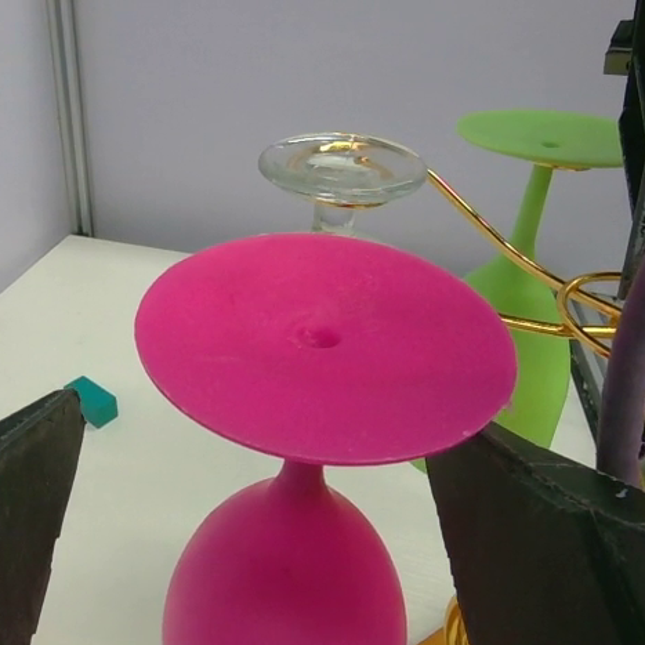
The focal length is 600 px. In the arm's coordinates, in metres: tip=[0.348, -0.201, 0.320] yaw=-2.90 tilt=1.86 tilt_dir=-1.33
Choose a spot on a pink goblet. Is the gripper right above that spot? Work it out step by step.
Pink goblet: pixel (323, 345)
Spot straight below the gripper: (246, 408)
Offset right in the picture ≈ 0.016 m
Offset up in the picture ≈ -0.014 m, ignoring height (the point only appears above the landing spot because of the viewpoint)
Picture right, in the arm's axes = (cos(yaw), sin(yaw)) = (cos(-2.90), sin(-2.90)) = (-0.971, -0.239)
Picture up, in the arm's axes = (-sin(yaw), cos(yaw)) = (0.239, -0.971)
Move = offset right × picture right + offset up × picture up = 0.016 × (-0.971, -0.239) + (-0.014) × (0.239, -0.971) = (-0.019, 0.010) m
Goal = tip + move = (0.348, -0.201) + (-0.019, 0.010) = (0.329, -0.191) m
Length of the move = √((-0.019)² + 0.010²) = 0.021 m
Lined up (within 0.02 m)? 0.021 ≥ 0.02, so no
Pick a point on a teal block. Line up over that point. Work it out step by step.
Teal block: pixel (100, 403)
Spot straight below the gripper: (246, 408)
Offset right in the picture ≈ -0.140 m
Offset up in the picture ≈ 0.327 m
Picture right, in the arm's axes = (cos(yaw), sin(yaw)) = (cos(-2.90), sin(-2.90)) = (-0.971, -0.239)
Picture up, in the arm's axes = (-sin(yaw), cos(yaw)) = (0.239, -0.971)
Move = offset right × picture right + offset up × picture up = -0.140 × (-0.971, -0.239) + 0.327 × (0.239, -0.971) = (0.214, -0.284) m
Goal = tip + move = (0.348, -0.201) + (0.214, -0.284) = (0.562, -0.485) m
Length of the move = √(0.214² + (-0.284)²) = 0.356 m
Lined up before moving (within 0.02 m)? 0.356 ≥ 0.02, so no
